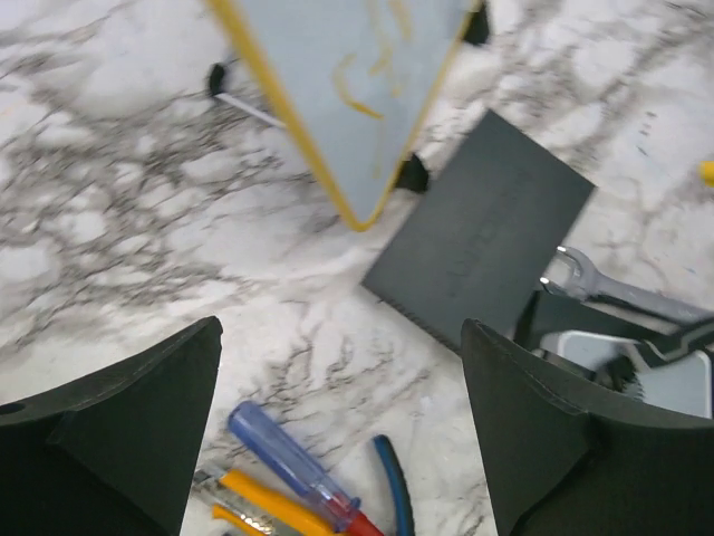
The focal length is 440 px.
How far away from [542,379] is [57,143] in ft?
1.111

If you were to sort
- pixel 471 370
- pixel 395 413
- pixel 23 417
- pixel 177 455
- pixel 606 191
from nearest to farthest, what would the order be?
pixel 23 417, pixel 177 455, pixel 471 370, pixel 395 413, pixel 606 191

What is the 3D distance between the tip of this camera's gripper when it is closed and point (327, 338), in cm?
14.9

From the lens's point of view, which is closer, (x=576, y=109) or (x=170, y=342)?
(x=170, y=342)

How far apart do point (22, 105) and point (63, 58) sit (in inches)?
1.72

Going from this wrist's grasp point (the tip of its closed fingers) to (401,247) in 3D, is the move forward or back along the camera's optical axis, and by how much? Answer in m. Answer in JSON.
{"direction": "forward", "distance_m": 0.138}

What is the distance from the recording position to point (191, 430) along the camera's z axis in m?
0.121

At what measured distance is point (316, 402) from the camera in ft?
0.938

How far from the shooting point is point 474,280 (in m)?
0.290

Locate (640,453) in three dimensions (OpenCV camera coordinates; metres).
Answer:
(0.036, 0.023, 0.055)

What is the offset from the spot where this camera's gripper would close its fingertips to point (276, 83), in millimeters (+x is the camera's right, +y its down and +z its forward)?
(-25, -90, 14)

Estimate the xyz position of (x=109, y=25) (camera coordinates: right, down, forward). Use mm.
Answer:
(-184, -182, 316)

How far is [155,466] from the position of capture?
0.099 m

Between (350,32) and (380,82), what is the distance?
0.147 feet

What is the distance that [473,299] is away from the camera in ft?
0.941

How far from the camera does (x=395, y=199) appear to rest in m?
0.318

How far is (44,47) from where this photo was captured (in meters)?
0.307

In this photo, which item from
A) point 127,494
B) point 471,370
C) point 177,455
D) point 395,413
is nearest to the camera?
point 127,494

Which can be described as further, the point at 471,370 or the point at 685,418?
the point at 471,370

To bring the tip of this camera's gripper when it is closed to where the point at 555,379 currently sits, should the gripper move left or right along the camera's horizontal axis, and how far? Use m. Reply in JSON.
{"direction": "right", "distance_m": 0.048}

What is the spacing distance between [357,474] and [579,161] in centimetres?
28.9

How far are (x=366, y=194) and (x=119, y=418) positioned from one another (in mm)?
207

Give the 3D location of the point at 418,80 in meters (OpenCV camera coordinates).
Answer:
(0.038, -0.126, 0.286)

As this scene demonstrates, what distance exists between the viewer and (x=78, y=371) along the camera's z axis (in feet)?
0.891

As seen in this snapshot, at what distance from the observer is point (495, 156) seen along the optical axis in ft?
1.015

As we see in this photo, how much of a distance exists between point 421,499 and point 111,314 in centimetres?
23.4

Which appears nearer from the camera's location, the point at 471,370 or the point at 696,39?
the point at 471,370
